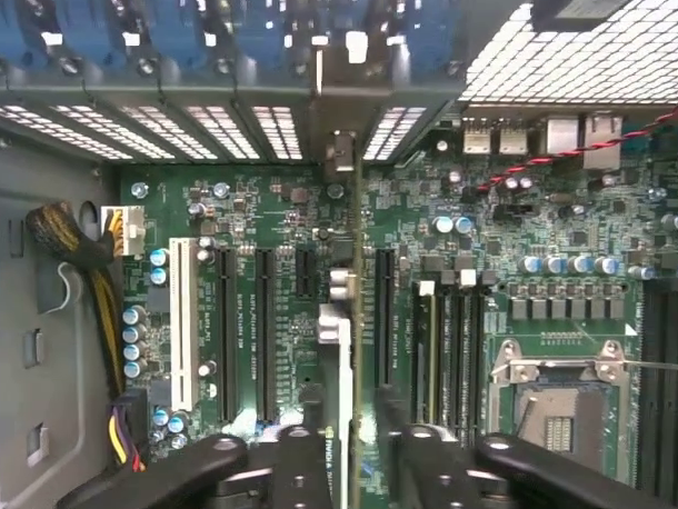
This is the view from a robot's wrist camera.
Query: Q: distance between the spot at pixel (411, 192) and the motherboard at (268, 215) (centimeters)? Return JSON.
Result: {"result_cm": 7.5}
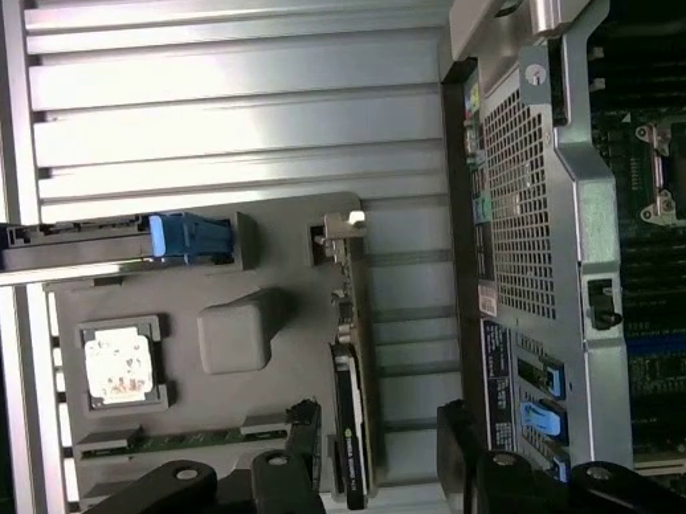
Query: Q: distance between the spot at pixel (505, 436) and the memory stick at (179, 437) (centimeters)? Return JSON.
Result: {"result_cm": 22.3}
